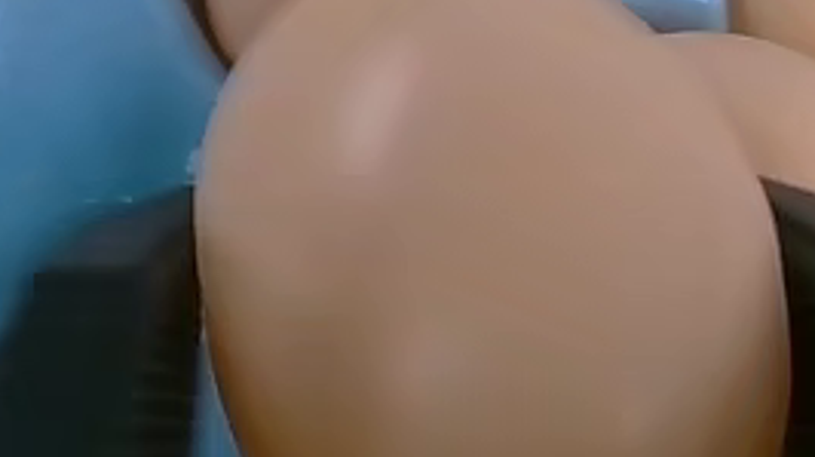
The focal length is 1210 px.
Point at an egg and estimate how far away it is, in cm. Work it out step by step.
Position in the image: (491, 256)
Opposite edges: (210, 334), (776, 263)
Span in the image = √((776 − 210)² + (334 − 263)²) = 570 px
Actual span ≈ 4.0 cm
Depth = focal length × actual span ÷ span in the image = 1210 × 4.0 ÷ 570 = 8.5 cm
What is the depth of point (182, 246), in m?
0.086
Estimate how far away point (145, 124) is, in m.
0.136
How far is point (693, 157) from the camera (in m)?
0.083
